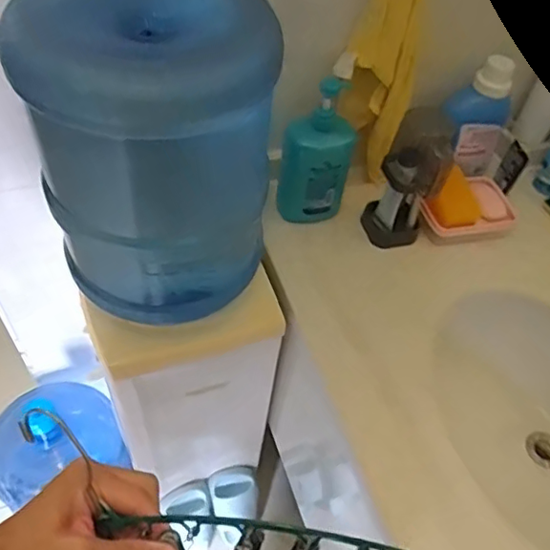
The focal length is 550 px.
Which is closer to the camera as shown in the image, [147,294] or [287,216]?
[147,294]

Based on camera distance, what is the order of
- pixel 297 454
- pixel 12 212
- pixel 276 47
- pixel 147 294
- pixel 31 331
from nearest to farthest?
pixel 276 47
pixel 147 294
pixel 12 212
pixel 31 331
pixel 297 454

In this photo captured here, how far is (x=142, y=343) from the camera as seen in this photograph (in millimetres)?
753

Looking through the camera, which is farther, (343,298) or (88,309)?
(343,298)

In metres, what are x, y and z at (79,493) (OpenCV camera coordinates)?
(-0.125, 0.139, 0.354)

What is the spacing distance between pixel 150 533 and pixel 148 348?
417 mm

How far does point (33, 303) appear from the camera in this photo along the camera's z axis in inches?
42.75

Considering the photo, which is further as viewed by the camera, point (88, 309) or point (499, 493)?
point (499, 493)

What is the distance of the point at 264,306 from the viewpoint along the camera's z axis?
78.4 cm

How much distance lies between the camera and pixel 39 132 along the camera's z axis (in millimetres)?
504

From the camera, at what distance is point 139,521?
0.356m

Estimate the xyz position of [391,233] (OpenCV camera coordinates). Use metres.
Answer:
(0.190, -0.068, 0.911)

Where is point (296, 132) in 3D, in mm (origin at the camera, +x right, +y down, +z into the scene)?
(30, -200, 779)

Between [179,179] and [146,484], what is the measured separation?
314 millimetres

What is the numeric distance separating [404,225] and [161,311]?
40.2 centimetres

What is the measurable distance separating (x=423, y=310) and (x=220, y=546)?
2.550ft

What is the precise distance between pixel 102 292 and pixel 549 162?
76.8cm

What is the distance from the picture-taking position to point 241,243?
2.275ft

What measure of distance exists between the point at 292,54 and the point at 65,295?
2.160 ft

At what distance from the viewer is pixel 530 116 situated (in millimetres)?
1008

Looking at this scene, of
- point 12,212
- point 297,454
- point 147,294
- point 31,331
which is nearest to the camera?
point 147,294

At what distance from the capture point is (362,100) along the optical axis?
0.816 meters

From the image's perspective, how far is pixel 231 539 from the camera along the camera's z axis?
4.122ft
